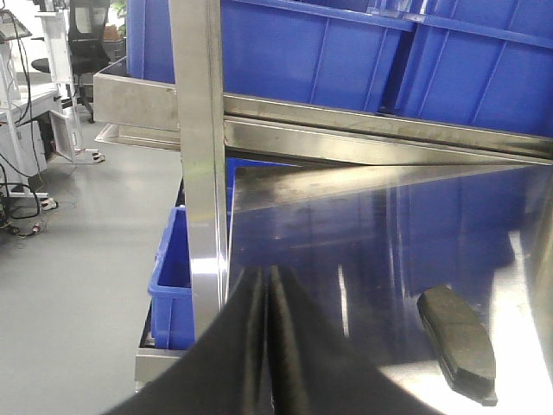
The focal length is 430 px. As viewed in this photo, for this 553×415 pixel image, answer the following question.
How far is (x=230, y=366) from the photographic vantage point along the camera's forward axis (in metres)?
0.07

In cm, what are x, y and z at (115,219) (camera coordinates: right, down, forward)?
(-78.3, 15.4, 227.6)

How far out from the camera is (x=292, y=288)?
105 mm

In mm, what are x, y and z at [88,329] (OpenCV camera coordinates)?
(-610, 489, 1511)

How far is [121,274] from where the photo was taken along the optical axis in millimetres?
1819

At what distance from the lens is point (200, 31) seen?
1.852 ft

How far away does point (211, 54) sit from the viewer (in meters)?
0.58

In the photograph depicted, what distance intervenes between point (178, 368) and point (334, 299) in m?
0.32

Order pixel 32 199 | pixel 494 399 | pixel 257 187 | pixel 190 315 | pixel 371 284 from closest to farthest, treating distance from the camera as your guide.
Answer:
pixel 494 399
pixel 371 284
pixel 257 187
pixel 190 315
pixel 32 199

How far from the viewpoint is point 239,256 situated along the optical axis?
0.43 metres

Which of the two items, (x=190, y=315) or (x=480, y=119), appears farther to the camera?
(x=190, y=315)

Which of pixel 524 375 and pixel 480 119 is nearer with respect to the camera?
pixel 524 375

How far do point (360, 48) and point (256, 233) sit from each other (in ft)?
1.38

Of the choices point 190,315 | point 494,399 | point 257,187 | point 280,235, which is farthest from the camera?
point 190,315

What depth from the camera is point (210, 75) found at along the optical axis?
59.0 cm

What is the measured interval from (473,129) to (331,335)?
2.389ft

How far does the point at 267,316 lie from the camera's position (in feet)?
0.34

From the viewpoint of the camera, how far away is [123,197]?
2.52m

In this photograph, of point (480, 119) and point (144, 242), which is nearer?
point (480, 119)

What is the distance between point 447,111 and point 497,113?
9.0 cm

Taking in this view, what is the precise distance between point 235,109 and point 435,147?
1.066ft

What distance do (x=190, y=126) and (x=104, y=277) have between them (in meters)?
1.39

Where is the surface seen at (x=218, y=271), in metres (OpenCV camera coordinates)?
(-0.076, 0.138, 0.720)
